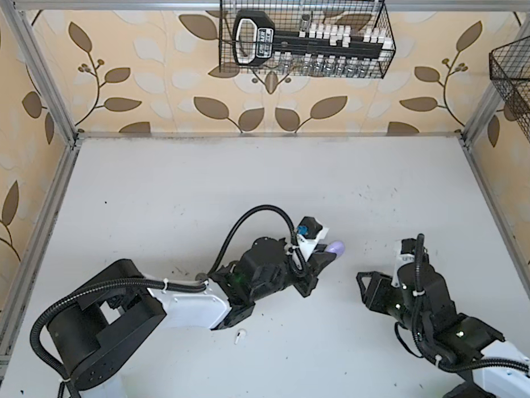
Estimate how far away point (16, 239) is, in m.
0.991
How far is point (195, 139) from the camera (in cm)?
122.6
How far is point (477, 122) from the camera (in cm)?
118.8
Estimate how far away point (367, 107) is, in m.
1.185
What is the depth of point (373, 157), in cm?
121.7
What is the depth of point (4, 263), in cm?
88.9
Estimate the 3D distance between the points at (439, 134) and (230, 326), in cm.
90.6
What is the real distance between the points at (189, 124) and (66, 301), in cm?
85.2
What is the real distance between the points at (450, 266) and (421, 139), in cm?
41.5
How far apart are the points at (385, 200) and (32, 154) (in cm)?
91.5
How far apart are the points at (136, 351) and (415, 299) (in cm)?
41.8
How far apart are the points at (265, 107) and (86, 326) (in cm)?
83.3
